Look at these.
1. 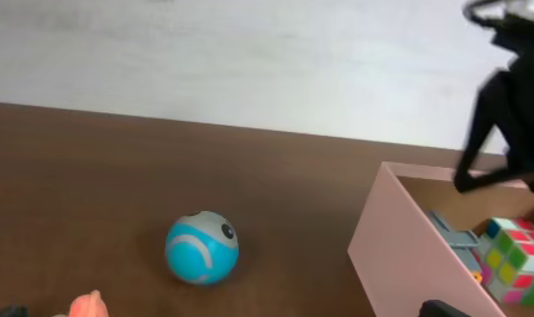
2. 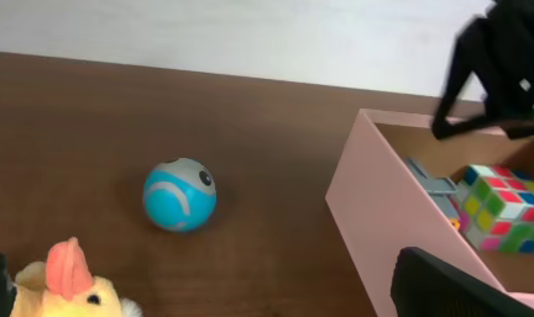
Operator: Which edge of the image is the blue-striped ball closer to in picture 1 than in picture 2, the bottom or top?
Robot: bottom
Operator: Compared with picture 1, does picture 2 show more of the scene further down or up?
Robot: down
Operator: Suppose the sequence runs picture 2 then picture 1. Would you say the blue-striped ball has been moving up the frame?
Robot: no
